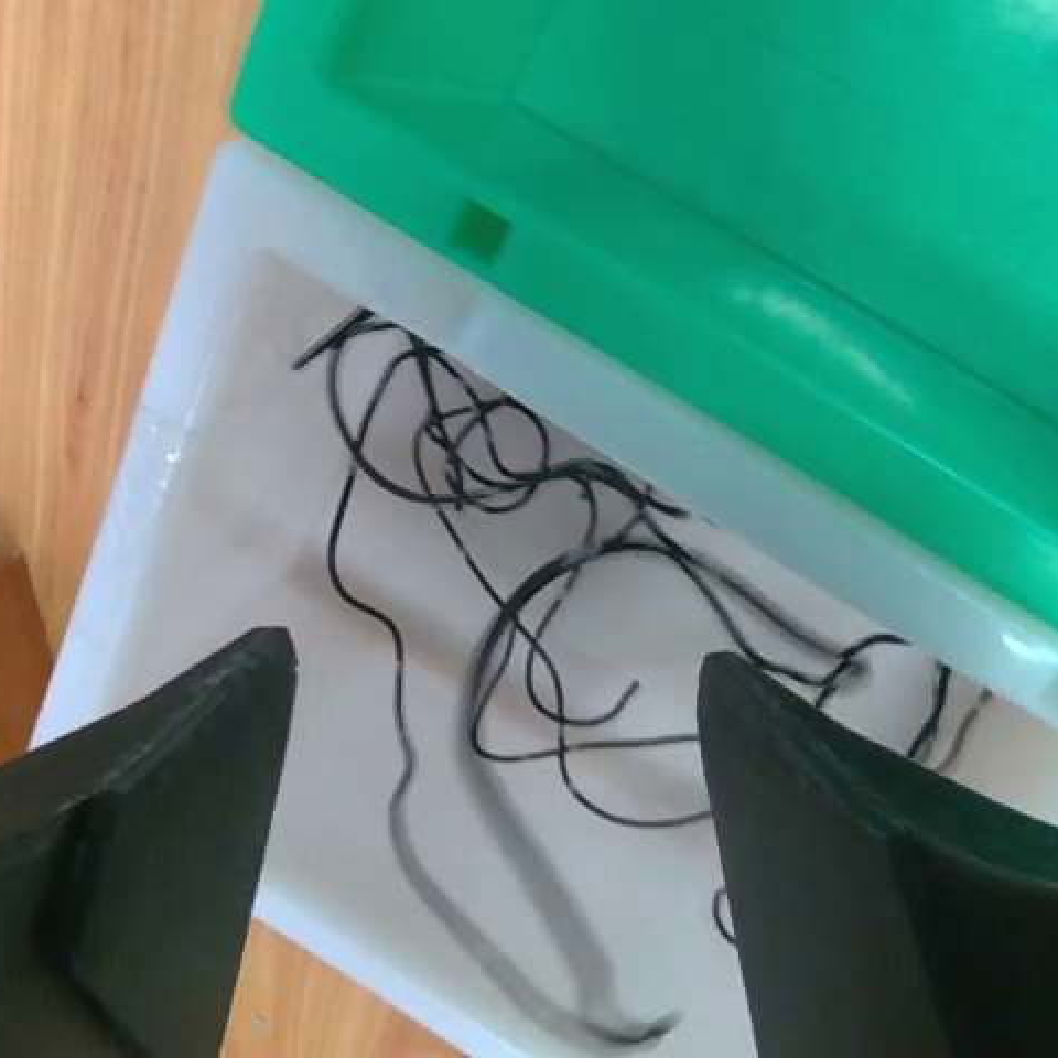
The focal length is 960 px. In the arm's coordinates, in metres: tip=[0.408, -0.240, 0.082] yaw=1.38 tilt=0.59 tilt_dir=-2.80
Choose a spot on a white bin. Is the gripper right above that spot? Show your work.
White bin: pixel (210, 441)
Going straight down, the gripper lands at: (588, 528)
Gap right in the image ≈ -0.041 m
Gap up in the image ≈ 0.034 m
Image right, in the arm's axes = (cos(yaw), sin(yaw)) = (cos(1.38), sin(1.38)) = (0.190, 0.982)
Image up, in the arm's axes = (-sin(yaw), cos(yaw)) = (-0.982, 0.190)
Move = gap right × image right + gap up × image up = -0.041 × (0.190, 0.982) + 0.034 × (-0.982, 0.190) = (-0.041, -0.034) m
New position = tip + move = (0.408, -0.240) + (-0.041, -0.034) = (0.367, -0.274) m
Distance to move = √((-0.041)² + (-0.034)²) = 0.053 m
Lined up (within 0.02 m)? 0.053 ≥ 0.02, so no
